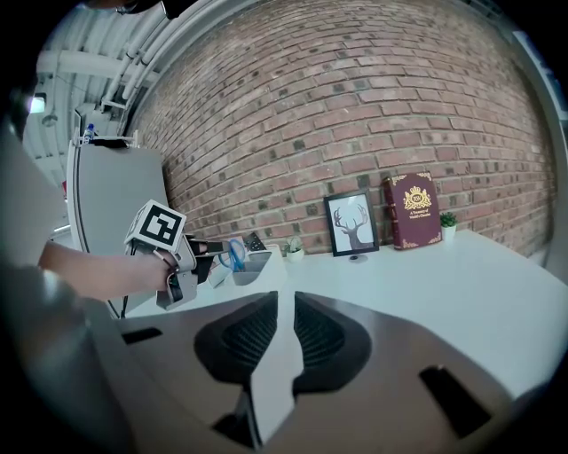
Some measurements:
Let me check the distance from point <215, 108> to point <319, 286>.
Options: 35 inches | 21 inches | 8 inches | 13 inches
Answer:
35 inches
Would you say point <202, 148> is behind point <319, 173>, depth-wise, from the camera's view?
Options: No | Yes
Answer:
Yes
Report the depth value at point <380, 255>.
Options: 14 inches | 22 inches | 9 inches
Answer:
14 inches
Point <215, 108> — depth?
Options: 19 inches | 41 inches
Answer:
19 inches
In terms of distance to the camera, which is greater: point <169, 164> or point <319, 286>?
Options: point <319, 286> | point <169, 164>
Answer:
point <169, 164>
